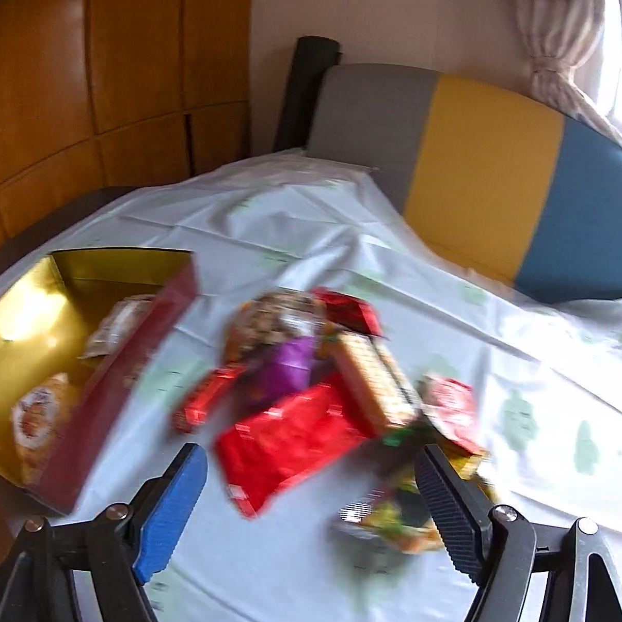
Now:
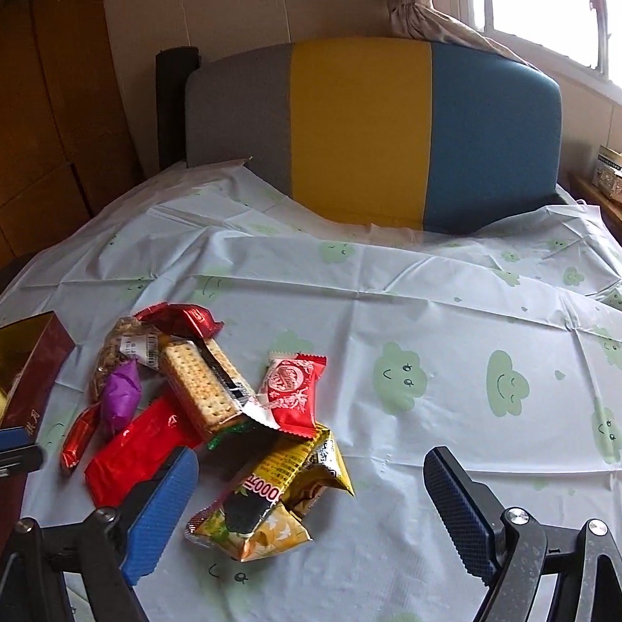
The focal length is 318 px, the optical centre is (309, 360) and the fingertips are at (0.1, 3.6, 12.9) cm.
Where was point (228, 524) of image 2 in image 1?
[404, 518]
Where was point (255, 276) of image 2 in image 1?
[409, 293]
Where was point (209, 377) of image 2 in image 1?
[384, 377]
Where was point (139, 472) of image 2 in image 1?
[296, 451]
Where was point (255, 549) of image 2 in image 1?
[422, 543]
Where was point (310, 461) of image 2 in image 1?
[475, 474]
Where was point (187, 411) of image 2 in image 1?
[359, 402]
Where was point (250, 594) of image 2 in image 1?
[385, 587]
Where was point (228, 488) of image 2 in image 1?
[388, 484]
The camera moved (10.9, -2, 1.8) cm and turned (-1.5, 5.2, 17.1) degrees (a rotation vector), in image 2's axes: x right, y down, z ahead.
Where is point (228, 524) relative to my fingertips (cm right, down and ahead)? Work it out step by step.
Same point in image 1: (404, 518)
Lens distortion: too large to triangulate
Depth ≈ 15.6 cm
Right of the camera ≈ -4.5 cm
Down from the camera ≈ 9.1 cm
Offset = (right, down, depth) − fingertips = (-4.5, 9.1, 15.6) − (0.1, 3.6, 12.9) = (-4.6, 5.5, 2.7) cm
Would the fingertips close on that exact spot? no
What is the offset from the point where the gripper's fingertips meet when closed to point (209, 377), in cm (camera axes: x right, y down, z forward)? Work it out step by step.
Same point in image 1: (384, 377)
Lens distortion: small
With the camera's turn undone = (384, 377) rotated by (1.5, -5.2, -17.1) degrees = (355, 350)
Shift in x = 355 − 209 = 146 px
Pixels from centre = 355 − 309 = 46 px
Depth = (focal length × move right − pixels from centre × move ahead) ÷ shift = (318 × 10.9 − 46 × 1.8) ÷ 146 = (3466.2 − 82.8) ÷ 146 = 3383.4 ÷ 146 = 23.2 cm
Right of the camera ≈ -7.6 cm
Down from the camera ≈ 1.3 cm
Offset = (right, down, depth) − fingertips = (-7.6, 1.3, 23.2) − (0.1, 3.6, 12.9) = (-7.7, -2.3, 10.3) cm
Would the fingertips close on that exact spot? no
